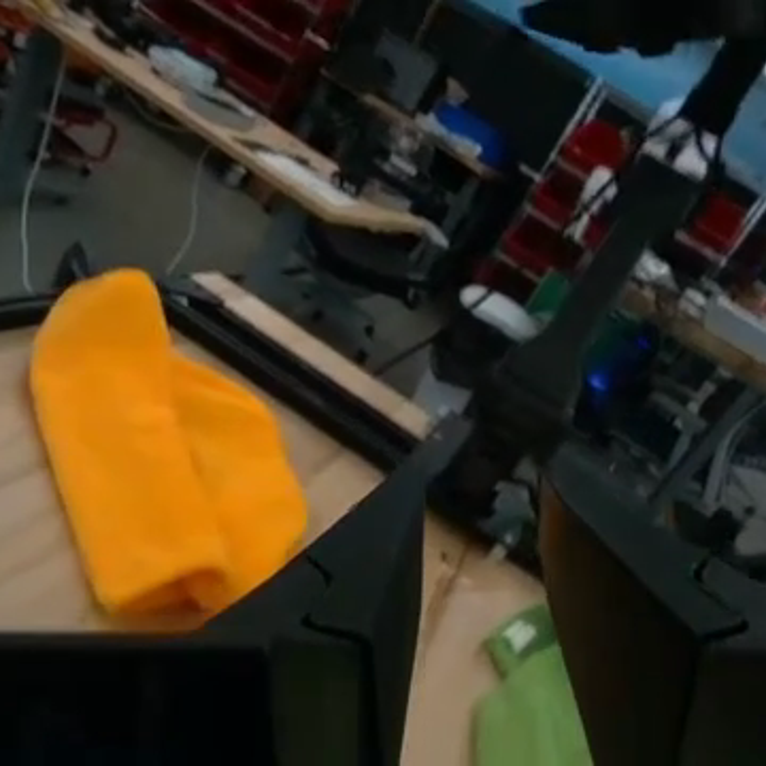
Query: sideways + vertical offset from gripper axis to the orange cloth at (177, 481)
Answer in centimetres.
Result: Left by 17.2 centimetres / down by 15.0 centimetres.
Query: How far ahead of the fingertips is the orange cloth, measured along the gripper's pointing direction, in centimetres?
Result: 29.5 centimetres.
